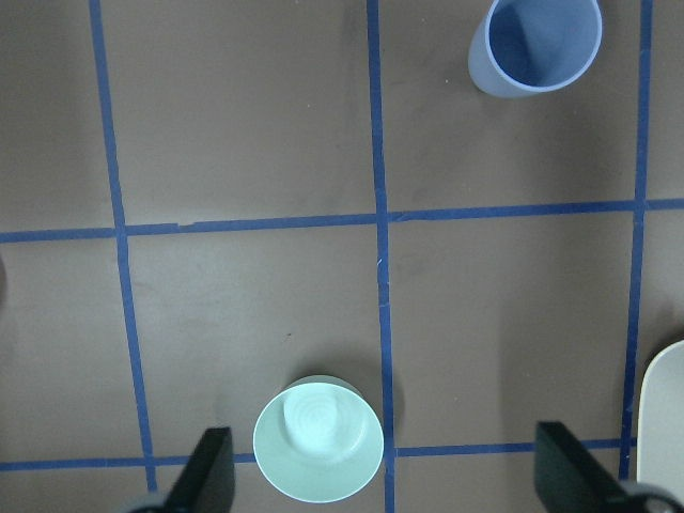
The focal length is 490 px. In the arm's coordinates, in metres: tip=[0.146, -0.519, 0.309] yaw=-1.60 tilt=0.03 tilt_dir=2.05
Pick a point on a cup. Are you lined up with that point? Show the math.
Cup: at (319, 440)
Where the gripper would land: (365, 283)
Gap right in the picture ≈ -0.048 m
Gap up in the picture ≈ -0.160 m
Picture right, in the arm's axes = (cos(yaw), sin(yaw)) = (cos(-1.60), sin(-1.60)) = (-0.029, -1.000)
Picture up, in the arm's axes = (-sin(yaw), cos(yaw)) = (1.000, -0.029)
Move = gap right * picture right + gap up * picture up = -0.048 * (-0.029, -1.000) + (-0.160) * (1.000, -0.029) = (-0.159, 0.053) m
New position = tip + move = (0.146, -0.519) + (-0.159, 0.053) = (-0.013, -0.466) m
Length of the move = sqrt((-0.159)^2 + 0.053^2) = 0.168 m
Lined up (within 0.02 m)? 0.168 >= 0.02, so no
